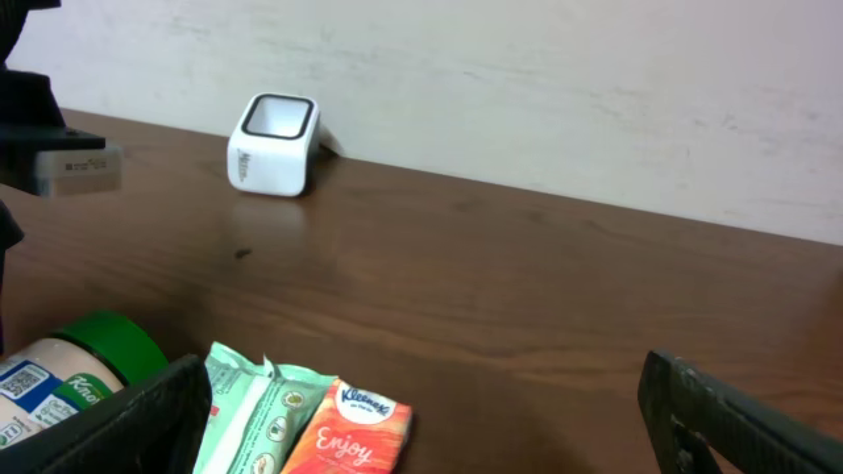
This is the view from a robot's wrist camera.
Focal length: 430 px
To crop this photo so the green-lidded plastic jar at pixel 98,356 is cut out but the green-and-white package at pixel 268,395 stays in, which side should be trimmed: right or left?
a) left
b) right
a
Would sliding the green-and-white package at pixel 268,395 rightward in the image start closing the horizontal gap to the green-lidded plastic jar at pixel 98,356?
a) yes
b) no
b
